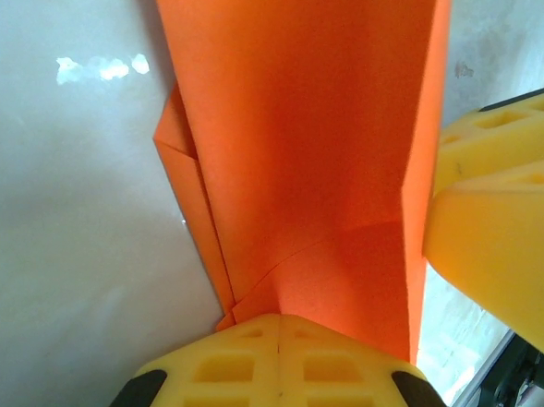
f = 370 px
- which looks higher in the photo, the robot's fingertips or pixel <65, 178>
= pixel <65, 178>
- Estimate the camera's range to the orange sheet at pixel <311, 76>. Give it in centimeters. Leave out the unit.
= 6.3
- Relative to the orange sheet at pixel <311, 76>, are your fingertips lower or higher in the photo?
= lower
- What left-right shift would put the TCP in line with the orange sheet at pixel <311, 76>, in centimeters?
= right by 0.5
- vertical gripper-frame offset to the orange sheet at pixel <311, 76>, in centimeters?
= up by 6.4
